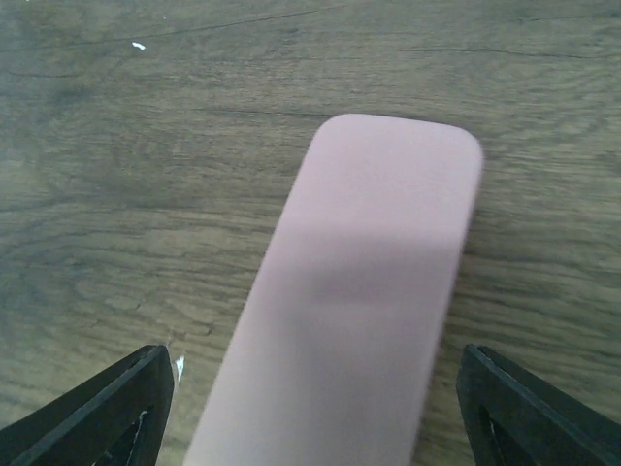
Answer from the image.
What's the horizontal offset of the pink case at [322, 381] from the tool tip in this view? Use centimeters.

0.3 centimetres right

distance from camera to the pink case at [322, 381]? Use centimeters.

Approximately 12.5 centimetres

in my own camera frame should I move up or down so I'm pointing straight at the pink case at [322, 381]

Down

